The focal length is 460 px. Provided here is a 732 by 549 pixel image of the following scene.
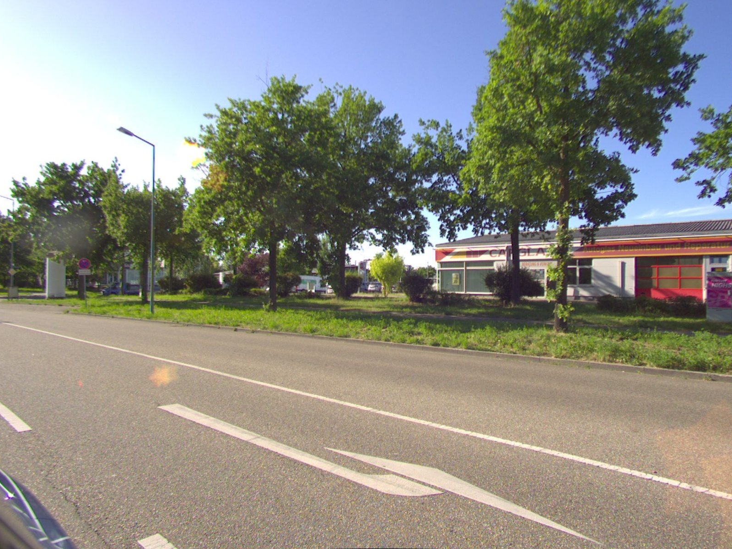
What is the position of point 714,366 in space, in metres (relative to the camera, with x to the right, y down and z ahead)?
(6.38, 1.63, 8.10)

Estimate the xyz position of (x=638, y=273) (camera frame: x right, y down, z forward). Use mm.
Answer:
(17044, -55, 27814)

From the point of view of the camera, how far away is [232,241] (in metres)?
22.9

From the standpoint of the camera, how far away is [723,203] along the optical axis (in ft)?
49.1

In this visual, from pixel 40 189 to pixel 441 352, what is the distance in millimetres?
31961

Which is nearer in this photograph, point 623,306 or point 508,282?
point 623,306

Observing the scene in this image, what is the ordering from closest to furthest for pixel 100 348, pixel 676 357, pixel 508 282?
pixel 676 357 → pixel 100 348 → pixel 508 282

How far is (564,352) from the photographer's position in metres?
9.70

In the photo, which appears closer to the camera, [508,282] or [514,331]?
[514,331]

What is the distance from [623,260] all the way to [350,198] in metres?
19.2

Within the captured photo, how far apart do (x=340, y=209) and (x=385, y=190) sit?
22.6 feet

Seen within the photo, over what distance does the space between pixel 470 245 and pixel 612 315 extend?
57.8 ft

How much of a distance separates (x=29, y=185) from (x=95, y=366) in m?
32.9

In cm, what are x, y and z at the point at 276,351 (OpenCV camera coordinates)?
(-220, 186, 1145)

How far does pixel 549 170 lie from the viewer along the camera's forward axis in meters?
11.6

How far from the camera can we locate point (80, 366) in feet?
28.6

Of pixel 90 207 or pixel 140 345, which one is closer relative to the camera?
pixel 140 345

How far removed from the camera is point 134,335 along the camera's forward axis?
15.2m

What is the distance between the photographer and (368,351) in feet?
37.8

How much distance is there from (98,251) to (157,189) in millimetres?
11119

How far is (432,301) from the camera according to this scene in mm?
25284

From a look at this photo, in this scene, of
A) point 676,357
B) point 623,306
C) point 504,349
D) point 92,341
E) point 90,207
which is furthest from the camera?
point 90,207

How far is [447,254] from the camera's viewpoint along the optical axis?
36.4 m
